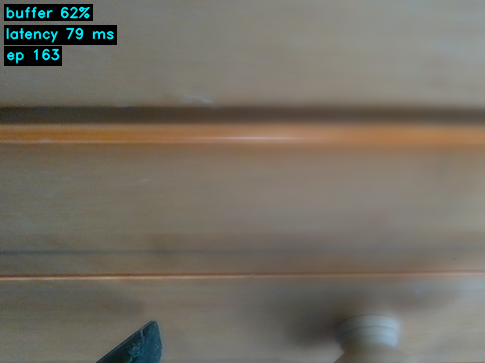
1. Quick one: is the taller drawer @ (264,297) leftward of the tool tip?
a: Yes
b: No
a
